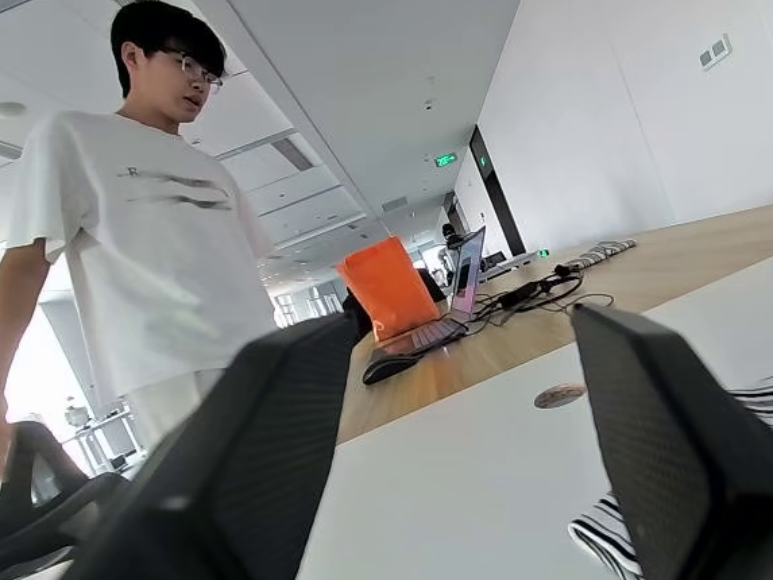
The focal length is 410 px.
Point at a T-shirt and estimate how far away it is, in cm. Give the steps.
Pixel: (163, 239)
Edge pixels: (63, 114), (213, 367)
Apparent size = sqrt((213 - 63)^2 + (367 - 114)^2) = 294 px
Actual size ≈ 56.6 cm
Depth = focal length * actual size / apparent size = 410 * 56.6 / 294 = 78.9 cm
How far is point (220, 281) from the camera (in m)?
0.899
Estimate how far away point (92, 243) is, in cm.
79.0
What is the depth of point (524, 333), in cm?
79.3
